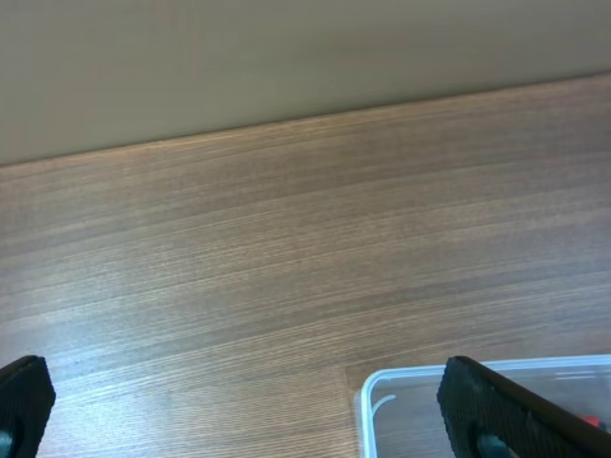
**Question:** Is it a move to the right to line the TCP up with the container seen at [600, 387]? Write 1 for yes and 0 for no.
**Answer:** 1

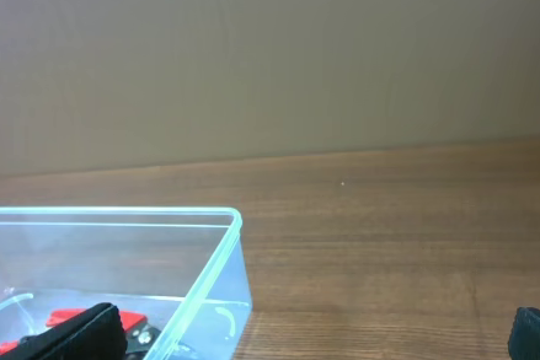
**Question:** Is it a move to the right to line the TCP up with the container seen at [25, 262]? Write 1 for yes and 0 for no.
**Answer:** 0

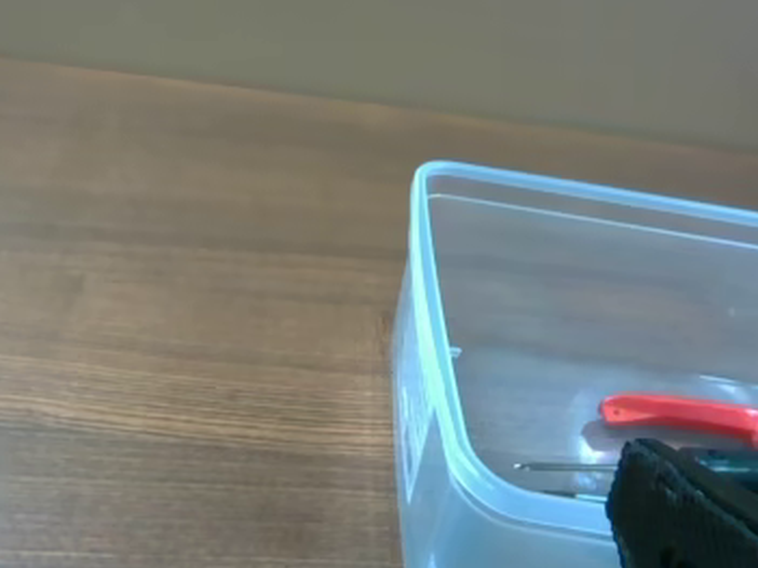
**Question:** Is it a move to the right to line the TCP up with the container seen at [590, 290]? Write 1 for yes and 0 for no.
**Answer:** 1

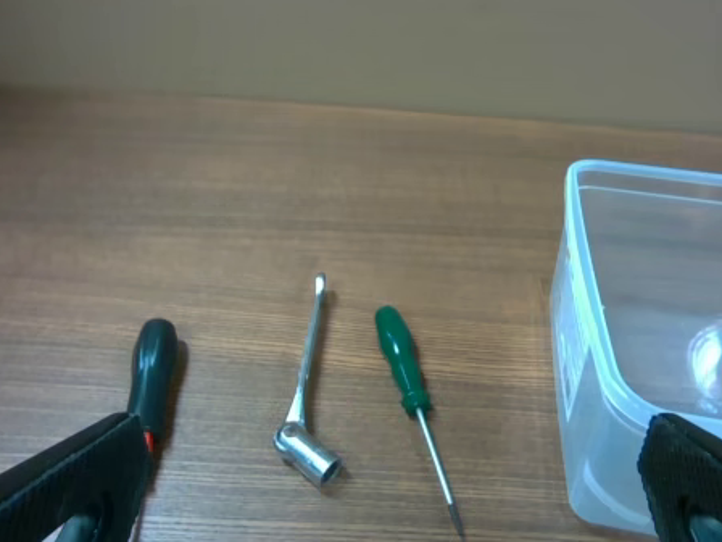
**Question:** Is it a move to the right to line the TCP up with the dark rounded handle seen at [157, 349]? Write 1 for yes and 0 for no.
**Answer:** 0

